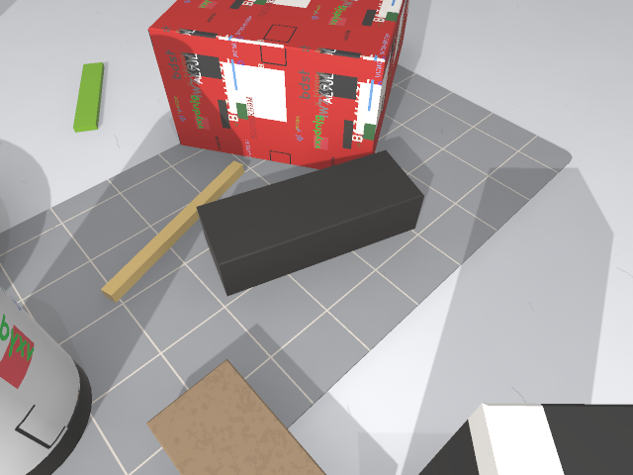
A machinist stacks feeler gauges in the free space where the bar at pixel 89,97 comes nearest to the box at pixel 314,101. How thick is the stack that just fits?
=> 7.4 cm
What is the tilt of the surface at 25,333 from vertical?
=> 0°
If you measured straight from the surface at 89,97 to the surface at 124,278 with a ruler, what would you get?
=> 20.4 cm
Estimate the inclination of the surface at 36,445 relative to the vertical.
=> 0°
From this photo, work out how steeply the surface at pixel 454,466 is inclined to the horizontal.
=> 90°
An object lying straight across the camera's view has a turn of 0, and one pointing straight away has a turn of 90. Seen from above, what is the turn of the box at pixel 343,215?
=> 24°
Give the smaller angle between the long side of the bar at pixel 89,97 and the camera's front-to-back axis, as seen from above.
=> 15°
